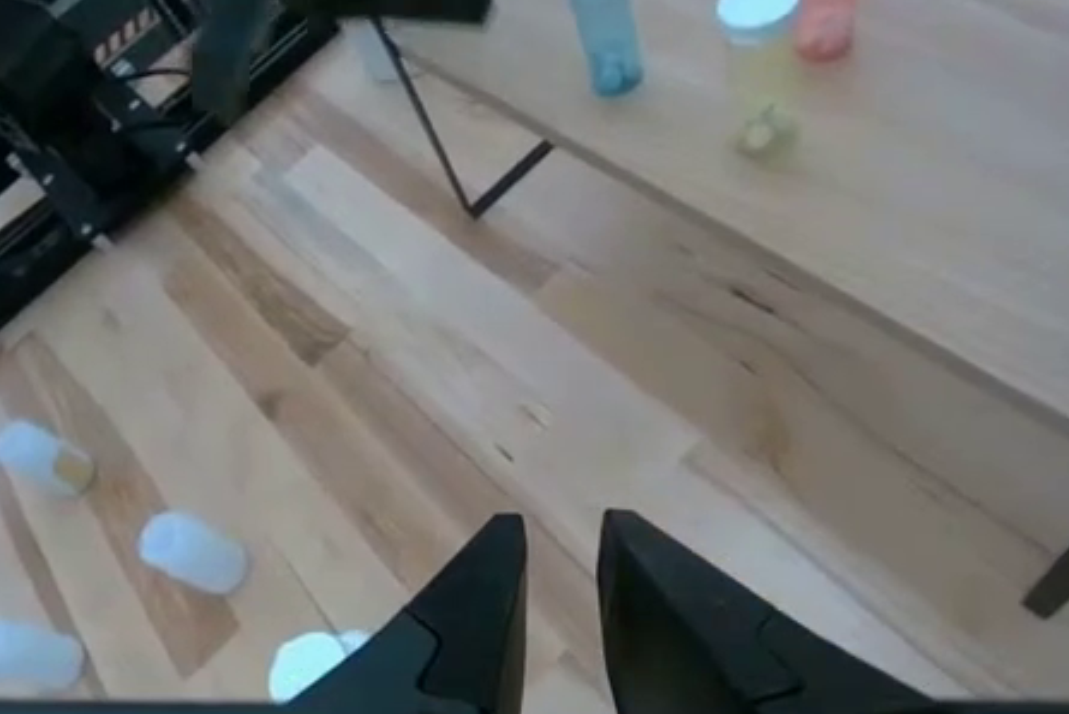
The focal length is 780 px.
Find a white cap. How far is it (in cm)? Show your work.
Location: (765, 15)
Endpoints: (717, 9), (796, 9)
Apparent size = 796 − 717 = 79 px
Physical size ≈ 2.6 cm
Distance = focal length × physical size / apparent size = 780 × 2.6 / 79 = 25.7 cm
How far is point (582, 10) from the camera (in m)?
0.32
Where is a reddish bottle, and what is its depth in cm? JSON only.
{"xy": [834, 32], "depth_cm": 31.3}
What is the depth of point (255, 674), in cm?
44.0
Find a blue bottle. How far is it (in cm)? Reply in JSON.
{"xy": [616, 39], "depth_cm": 33.1}
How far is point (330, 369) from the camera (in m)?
0.53
